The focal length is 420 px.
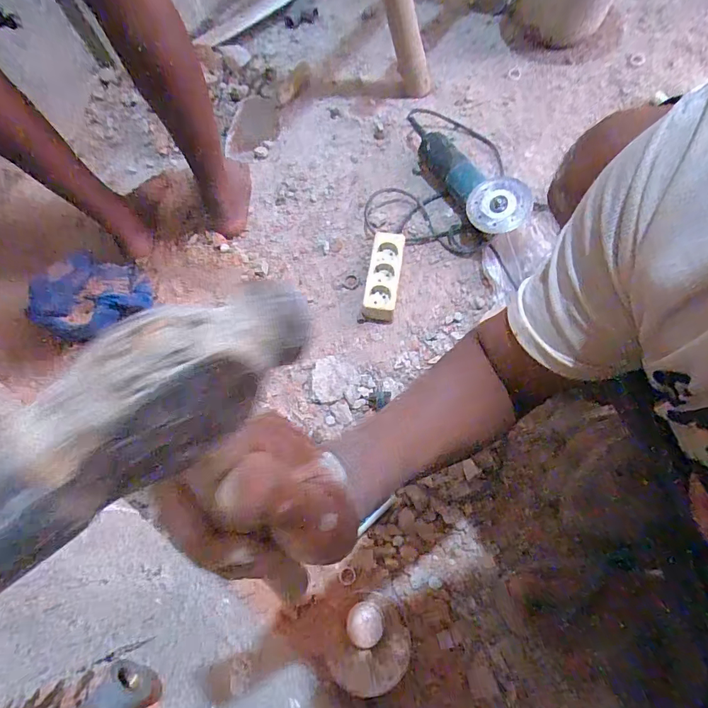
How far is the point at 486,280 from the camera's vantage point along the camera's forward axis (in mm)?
758

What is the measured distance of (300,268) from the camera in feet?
2.594

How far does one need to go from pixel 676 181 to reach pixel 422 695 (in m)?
0.615

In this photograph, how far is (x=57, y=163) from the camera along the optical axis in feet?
2.204

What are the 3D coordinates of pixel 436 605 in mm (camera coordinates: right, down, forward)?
(114, 344, 576)

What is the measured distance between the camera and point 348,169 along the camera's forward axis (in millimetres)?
864

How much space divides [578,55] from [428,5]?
38.8 cm

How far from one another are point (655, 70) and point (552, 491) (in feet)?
3.085

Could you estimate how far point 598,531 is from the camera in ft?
1.873

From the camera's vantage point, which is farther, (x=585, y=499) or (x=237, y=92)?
(x=237, y=92)

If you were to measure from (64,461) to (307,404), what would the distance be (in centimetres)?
59.2

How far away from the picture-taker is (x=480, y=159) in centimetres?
83.2

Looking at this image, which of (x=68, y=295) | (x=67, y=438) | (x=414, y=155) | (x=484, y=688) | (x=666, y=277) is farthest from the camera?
(x=414, y=155)

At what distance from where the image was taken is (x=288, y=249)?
2.661 ft

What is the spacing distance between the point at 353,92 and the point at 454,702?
1.109m

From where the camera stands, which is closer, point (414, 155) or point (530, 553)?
point (530, 553)

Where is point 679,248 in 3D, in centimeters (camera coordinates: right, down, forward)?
(16.2, -5.2, 20.9)

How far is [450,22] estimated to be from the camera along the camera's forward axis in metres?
0.998

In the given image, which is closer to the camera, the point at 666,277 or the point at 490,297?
the point at 666,277

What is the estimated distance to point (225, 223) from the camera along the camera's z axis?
838 mm

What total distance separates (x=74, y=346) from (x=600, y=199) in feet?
2.702

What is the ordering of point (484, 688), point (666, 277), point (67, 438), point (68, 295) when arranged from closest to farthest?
point (67, 438) < point (666, 277) < point (484, 688) < point (68, 295)

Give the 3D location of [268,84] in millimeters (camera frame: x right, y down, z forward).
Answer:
(-194, -612, 955)
